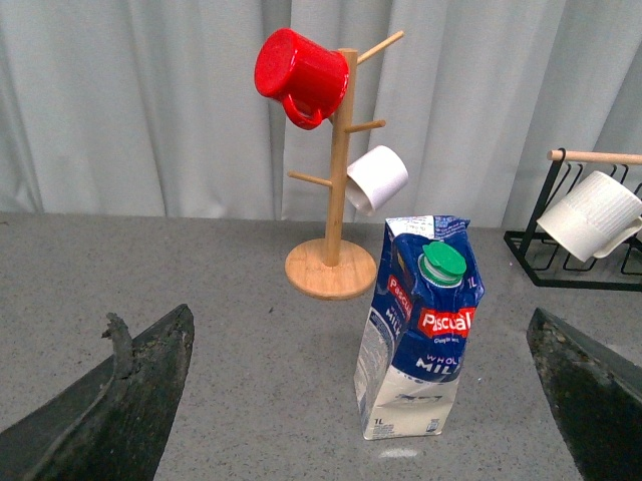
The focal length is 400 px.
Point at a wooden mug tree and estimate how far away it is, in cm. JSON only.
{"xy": [328, 268], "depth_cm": 56.3}
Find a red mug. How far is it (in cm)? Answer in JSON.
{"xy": [299, 74], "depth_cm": 37.1}
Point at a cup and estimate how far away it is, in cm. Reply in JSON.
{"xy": [596, 215], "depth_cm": 50.2}
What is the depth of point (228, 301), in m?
0.512
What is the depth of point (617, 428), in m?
0.073
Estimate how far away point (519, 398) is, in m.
0.416
